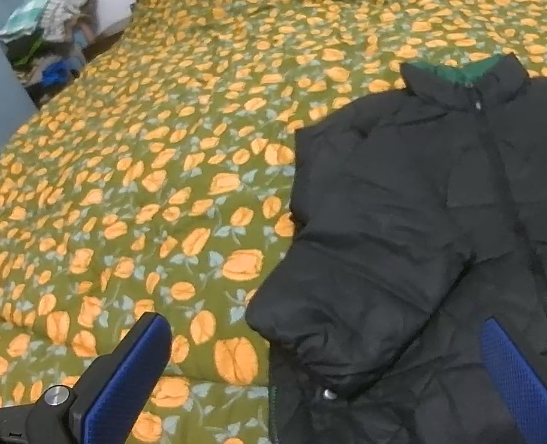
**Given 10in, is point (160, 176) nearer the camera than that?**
No.

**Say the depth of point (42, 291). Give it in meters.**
The camera is 0.490m from point (42, 291).

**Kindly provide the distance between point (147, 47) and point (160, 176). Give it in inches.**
~33.9in

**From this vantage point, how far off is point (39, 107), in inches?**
I'd say 66.0in.

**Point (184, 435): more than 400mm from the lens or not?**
No.

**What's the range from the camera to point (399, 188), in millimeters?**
I'd estimate 358mm.

